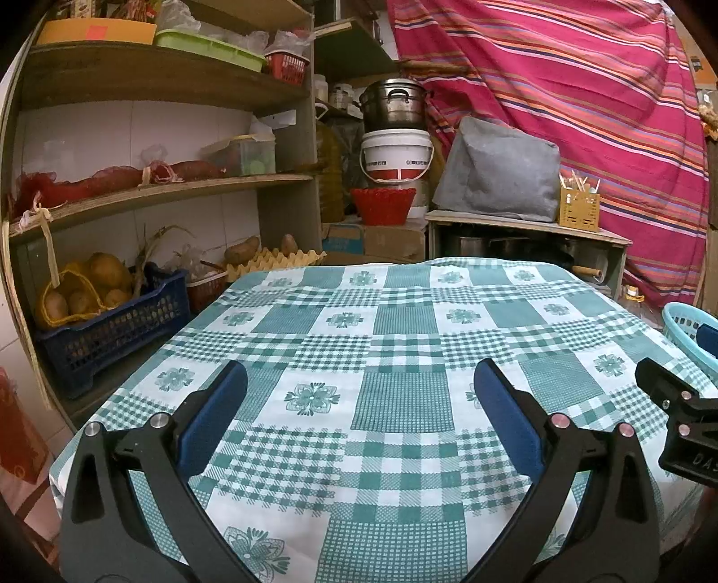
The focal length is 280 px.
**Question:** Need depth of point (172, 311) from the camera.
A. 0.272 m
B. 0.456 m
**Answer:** B

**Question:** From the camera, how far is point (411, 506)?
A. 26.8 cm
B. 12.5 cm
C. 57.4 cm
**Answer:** B

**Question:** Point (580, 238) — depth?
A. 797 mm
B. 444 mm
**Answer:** A

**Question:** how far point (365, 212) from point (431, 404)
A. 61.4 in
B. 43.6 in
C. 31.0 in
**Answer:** C

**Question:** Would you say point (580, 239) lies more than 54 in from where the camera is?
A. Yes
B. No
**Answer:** B

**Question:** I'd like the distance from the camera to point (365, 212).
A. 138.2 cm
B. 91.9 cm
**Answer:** B

